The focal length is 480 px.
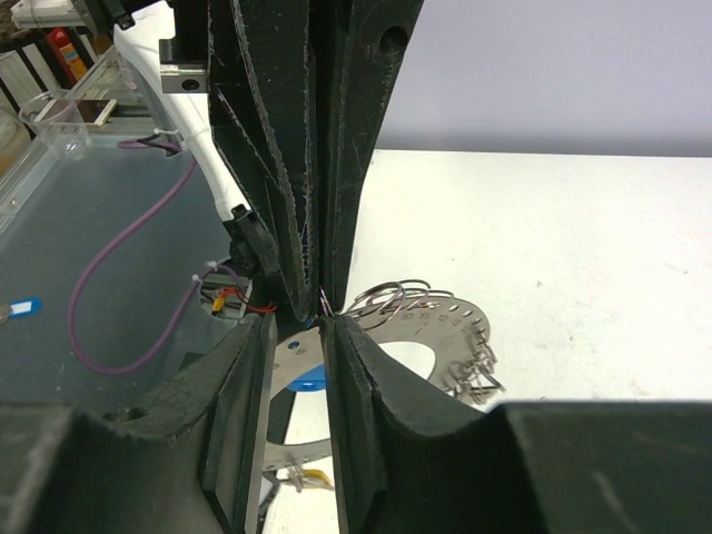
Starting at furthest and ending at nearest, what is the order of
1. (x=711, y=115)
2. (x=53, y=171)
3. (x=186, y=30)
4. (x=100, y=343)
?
(x=53, y=171), (x=711, y=115), (x=100, y=343), (x=186, y=30)

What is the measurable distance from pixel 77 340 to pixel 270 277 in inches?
10.14

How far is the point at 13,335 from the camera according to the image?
0.563 meters

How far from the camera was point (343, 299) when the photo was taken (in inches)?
5.87

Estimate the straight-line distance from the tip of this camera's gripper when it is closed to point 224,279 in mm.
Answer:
450

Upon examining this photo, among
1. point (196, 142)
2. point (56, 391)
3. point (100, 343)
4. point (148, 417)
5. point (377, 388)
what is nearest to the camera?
point (148, 417)

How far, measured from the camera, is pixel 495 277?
0.572 m

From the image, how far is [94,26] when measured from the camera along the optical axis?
0.394 meters

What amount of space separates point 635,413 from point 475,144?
28.76 inches

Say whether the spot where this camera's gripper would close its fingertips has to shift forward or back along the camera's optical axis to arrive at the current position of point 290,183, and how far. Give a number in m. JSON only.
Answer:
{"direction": "back", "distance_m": 0.018}

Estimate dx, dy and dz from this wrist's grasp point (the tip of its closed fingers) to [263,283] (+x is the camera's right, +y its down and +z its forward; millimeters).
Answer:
(-87, 0, 387)

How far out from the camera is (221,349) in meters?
0.109

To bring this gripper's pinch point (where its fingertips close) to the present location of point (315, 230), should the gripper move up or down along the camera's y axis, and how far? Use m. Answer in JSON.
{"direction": "up", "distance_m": 0.028}

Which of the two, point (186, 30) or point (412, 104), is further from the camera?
point (412, 104)

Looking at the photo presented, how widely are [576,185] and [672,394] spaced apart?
0.287 meters

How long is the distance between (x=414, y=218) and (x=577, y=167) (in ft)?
0.769

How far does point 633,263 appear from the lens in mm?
572

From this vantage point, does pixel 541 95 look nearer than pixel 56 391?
No

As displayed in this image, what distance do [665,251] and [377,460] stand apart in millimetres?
612

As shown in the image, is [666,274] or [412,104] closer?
[666,274]

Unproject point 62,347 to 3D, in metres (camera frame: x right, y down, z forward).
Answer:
(-0.353, 0.097, 0.547)

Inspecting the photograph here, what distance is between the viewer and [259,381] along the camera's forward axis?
0.402 ft

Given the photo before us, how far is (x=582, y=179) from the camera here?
2.166 feet

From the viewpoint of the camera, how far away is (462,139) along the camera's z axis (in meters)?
0.722

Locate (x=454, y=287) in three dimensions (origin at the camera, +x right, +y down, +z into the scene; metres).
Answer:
(0.111, 0.024, 0.567)

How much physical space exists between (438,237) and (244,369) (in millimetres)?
528

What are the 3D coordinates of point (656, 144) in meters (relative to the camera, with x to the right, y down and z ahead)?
(0.403, -0.166, 0.687)
